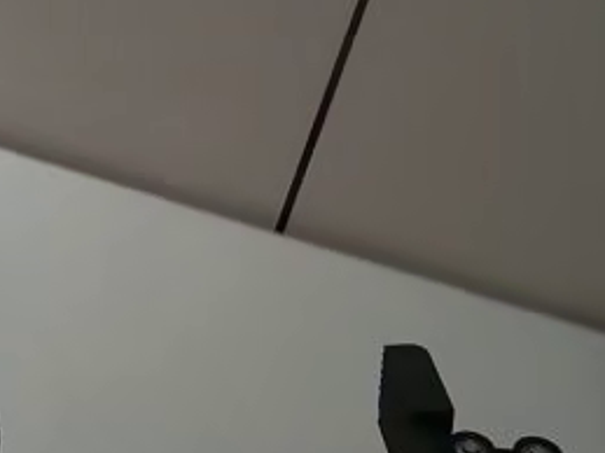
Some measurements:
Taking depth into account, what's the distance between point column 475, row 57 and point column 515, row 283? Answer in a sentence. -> The segment joining point column 475, row 57 and point column 515, row 283 has a length of 5.2 in.
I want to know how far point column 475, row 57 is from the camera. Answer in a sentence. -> In camera coordinates, point column 475, row 57 has a depth of 17.5 in.
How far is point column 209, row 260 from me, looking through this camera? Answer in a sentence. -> The photo places point column 209, row 260 at a depth of 16.8 in.
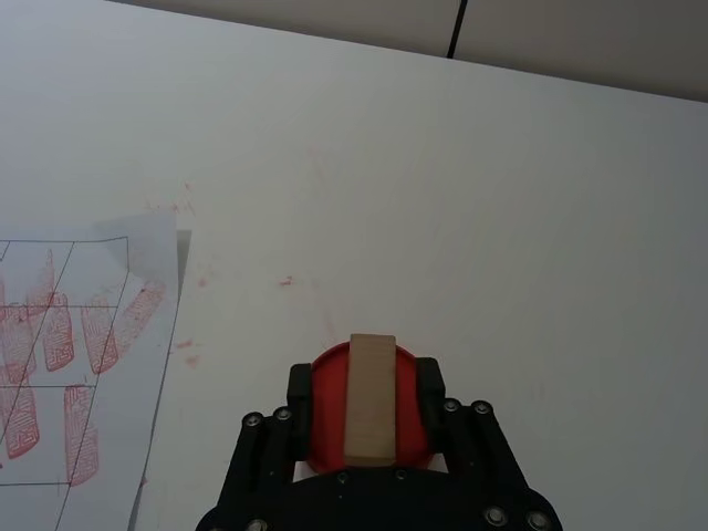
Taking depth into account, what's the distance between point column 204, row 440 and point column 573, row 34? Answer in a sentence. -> The segment joining point column 204, row 440 and point column 573, row 34 has a length of 14.7 in.
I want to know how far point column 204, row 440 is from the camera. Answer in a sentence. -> In camera coordinates, point column 204, row 440 has a depth of 7.6 in.
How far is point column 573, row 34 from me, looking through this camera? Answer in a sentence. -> The photo places point column 573, row 34 at a depth of 13.0 in.
